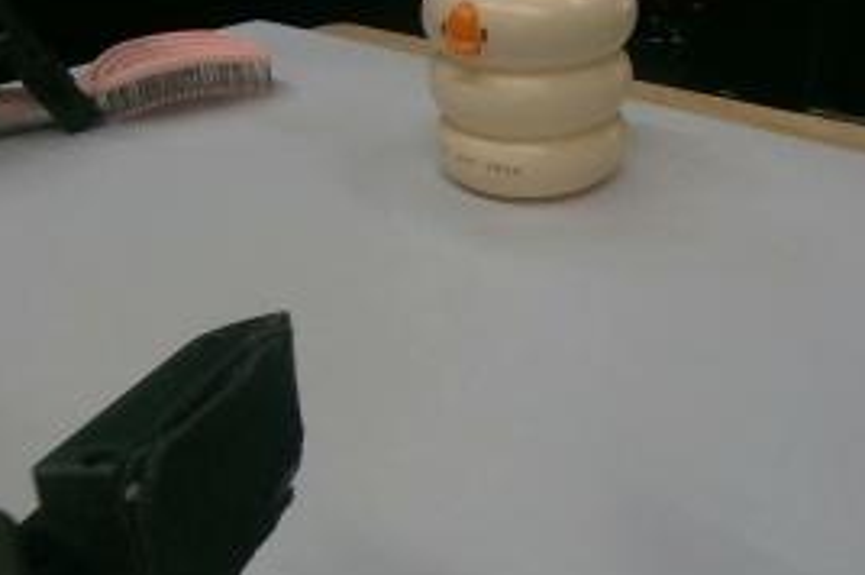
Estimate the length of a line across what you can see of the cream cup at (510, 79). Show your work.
Real span ≈ 9.5 cm
Opposite edges: (430, 79), (630, 79)
Span in the image = 630 - 430 = 200 px
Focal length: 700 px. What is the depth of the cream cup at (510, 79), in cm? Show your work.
Distance from the camera = focal length × real span / span in the image = 700 × 9.5 / 200 = 33.2 cm
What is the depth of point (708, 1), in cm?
178.2
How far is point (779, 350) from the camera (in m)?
0.255
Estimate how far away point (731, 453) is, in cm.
21.5
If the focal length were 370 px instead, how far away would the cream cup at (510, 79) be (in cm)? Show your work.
Distance from the camera = focal length × real span / span in the image = 370 × 9.5 / 200 = 17.6 cm
